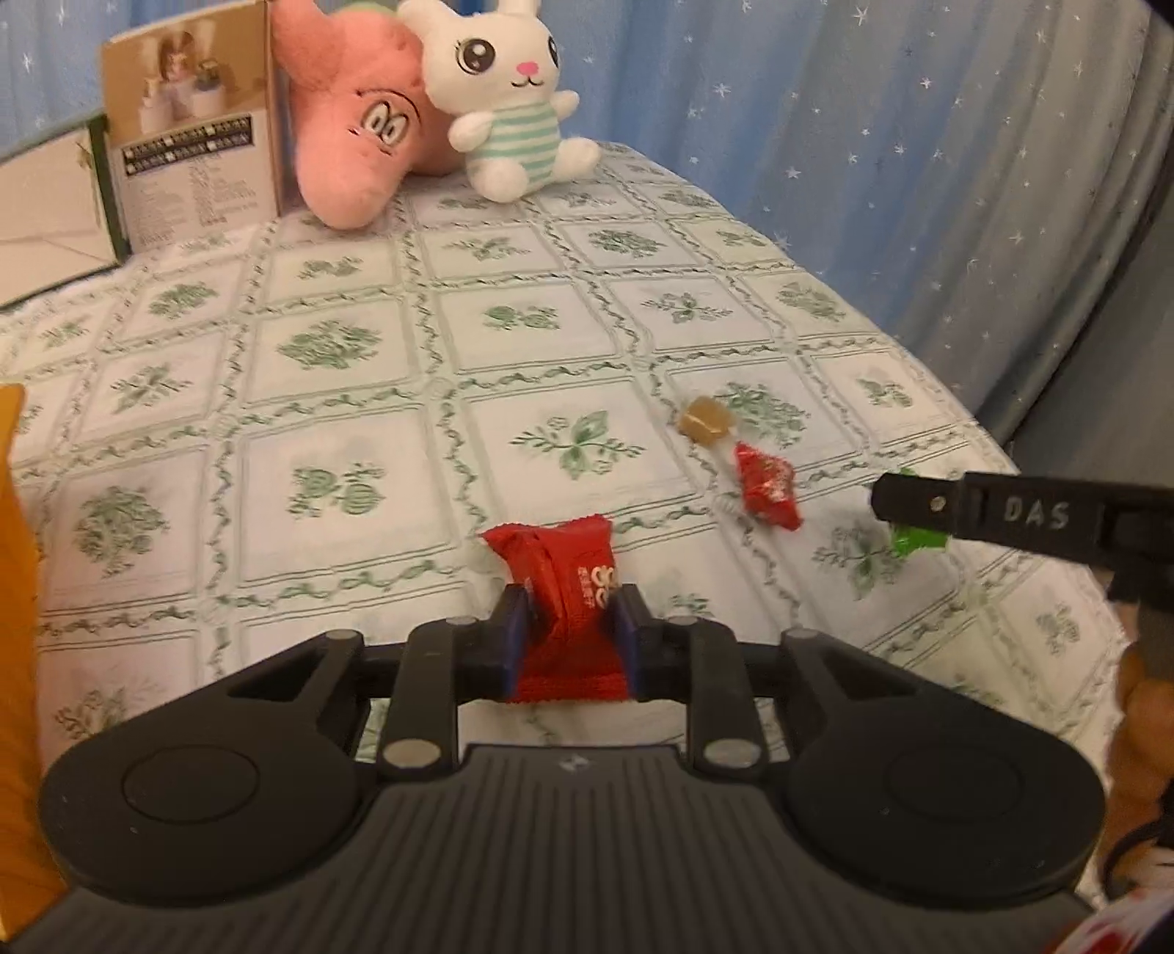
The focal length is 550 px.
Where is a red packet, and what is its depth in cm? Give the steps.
Position in the image: (564, 564)
Endpoints: (546, 528), (565, 699)
Apparent size = sqrt((565 - 546)^2 + (699 - 528)^2) = 172 px
Real size: about 4.9 cm
Distance = focal length * real size / apparent size = 550 * 4.9 / 172 = 15.7 cm
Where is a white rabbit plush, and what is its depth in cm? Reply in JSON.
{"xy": [491, 67], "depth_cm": 31.2}
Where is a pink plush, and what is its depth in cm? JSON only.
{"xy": [368, 127], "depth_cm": 33.2}
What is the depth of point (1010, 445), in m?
0.944
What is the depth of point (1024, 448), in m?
0.893
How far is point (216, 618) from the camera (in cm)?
15.6
